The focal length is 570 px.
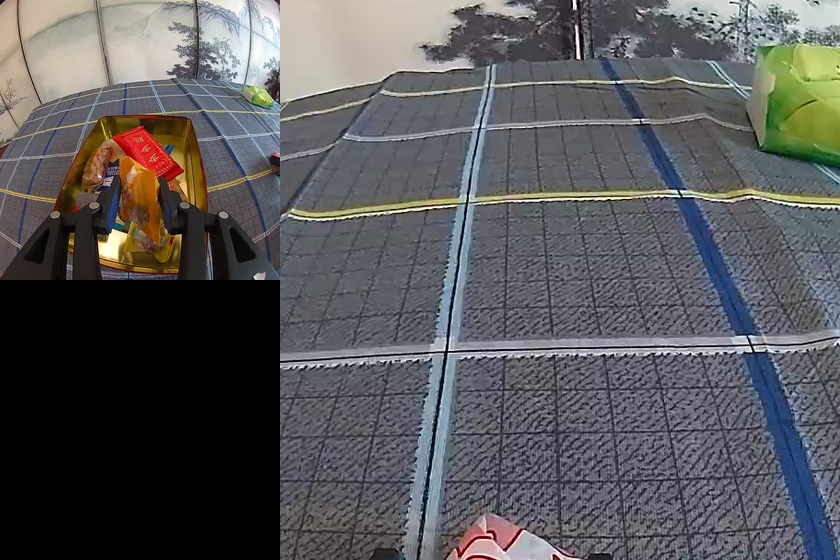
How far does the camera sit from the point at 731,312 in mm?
204

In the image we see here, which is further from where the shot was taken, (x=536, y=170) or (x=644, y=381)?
(x=536, y=170)

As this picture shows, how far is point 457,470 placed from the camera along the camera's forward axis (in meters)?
0.149

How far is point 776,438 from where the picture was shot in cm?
15.5

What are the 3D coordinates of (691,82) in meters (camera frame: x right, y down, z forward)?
(0.111, -0.169, 0.449)

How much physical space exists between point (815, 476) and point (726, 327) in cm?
6.6

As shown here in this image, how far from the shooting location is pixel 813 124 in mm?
304

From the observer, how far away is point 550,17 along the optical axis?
624mm

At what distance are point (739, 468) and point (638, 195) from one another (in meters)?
0.162

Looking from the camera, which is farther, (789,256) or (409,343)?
(789,256)

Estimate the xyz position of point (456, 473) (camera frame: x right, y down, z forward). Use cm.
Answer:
(-2.9, 5.3, 14.8)

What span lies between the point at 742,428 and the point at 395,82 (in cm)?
45.1

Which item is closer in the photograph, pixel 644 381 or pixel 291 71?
pixel 644 381

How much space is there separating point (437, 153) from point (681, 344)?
21.2 centimetres

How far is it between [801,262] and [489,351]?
0.450 feet

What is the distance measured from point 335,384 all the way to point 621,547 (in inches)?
4.32

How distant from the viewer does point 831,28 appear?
65.9cm

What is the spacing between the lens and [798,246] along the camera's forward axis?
23.9cm

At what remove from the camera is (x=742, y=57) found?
675mm

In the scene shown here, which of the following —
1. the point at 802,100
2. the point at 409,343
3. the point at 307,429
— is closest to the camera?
the point at 307,429

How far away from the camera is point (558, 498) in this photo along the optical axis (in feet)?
0.462

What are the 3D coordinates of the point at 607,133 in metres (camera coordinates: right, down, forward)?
(0.032, -0.094, 0.353)

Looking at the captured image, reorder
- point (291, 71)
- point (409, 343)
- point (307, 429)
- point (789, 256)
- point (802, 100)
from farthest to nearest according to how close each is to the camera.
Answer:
point (291, 71) > point (802, 100) > point (789, 256) > point (409, 343) > point (307, 429)
